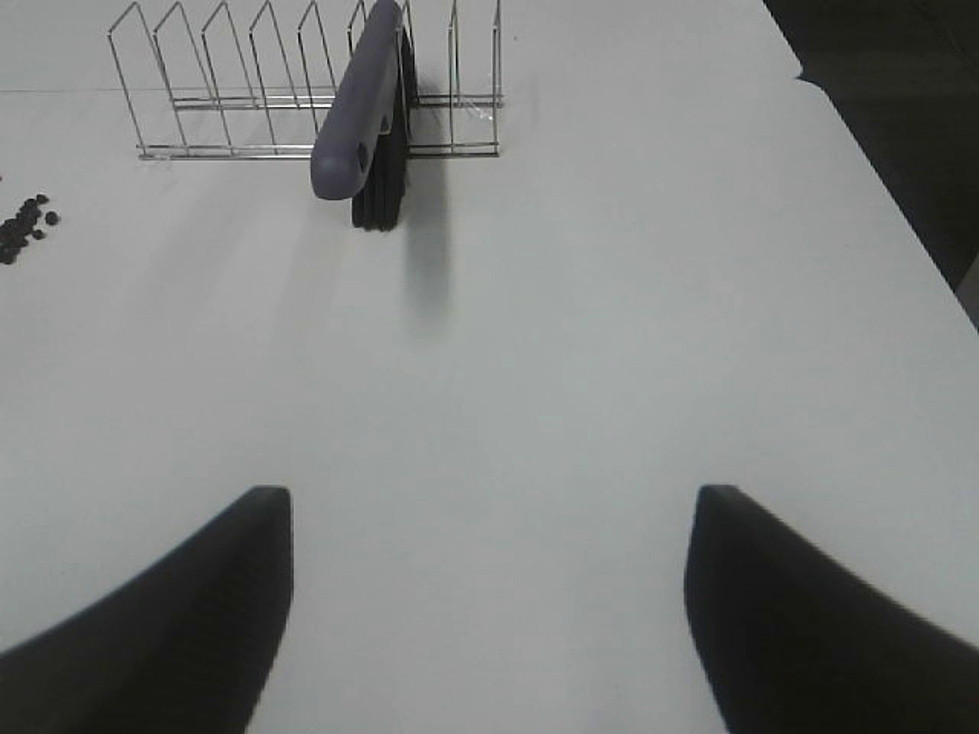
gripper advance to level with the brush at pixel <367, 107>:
36.9 cm
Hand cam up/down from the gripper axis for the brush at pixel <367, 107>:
Up
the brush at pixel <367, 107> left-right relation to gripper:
Left
